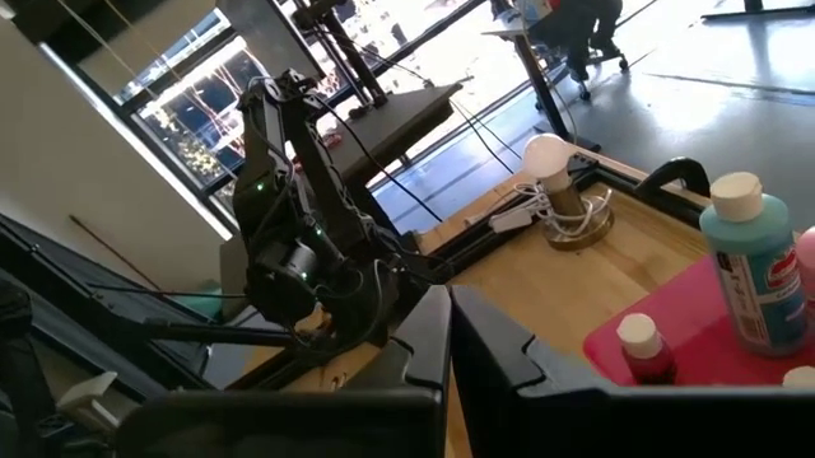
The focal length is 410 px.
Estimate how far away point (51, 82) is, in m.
2.775
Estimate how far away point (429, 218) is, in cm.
282.6
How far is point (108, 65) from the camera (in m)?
2.882
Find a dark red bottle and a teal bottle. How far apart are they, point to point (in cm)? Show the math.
Dark red bottle: pixel (646, 350), depth ~ 30.1 cm
Teal bottle: pixel (745, 224), depth ~ 27.3 cm
Offset across the image ~ 10.6 cm
Depth offset = 30.1 - 27.3 = 2.8 cm
Total distance = sqrt(offset across the image**2 + depth offset**2) = sqrt(10.6**2 + 2.8**2) = 11.0 cm
